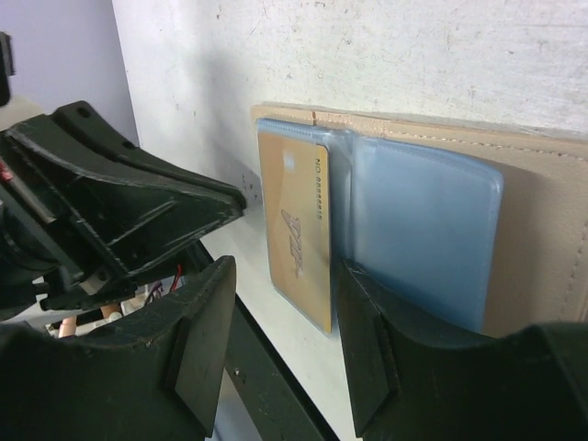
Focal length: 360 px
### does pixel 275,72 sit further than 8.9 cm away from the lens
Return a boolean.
true

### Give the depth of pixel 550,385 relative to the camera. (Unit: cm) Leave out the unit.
3.3

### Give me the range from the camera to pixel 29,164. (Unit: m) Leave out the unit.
0.189

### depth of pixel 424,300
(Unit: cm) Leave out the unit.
10.9

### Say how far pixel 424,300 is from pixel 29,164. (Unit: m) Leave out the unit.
0.203

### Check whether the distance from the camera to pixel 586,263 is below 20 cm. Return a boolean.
true

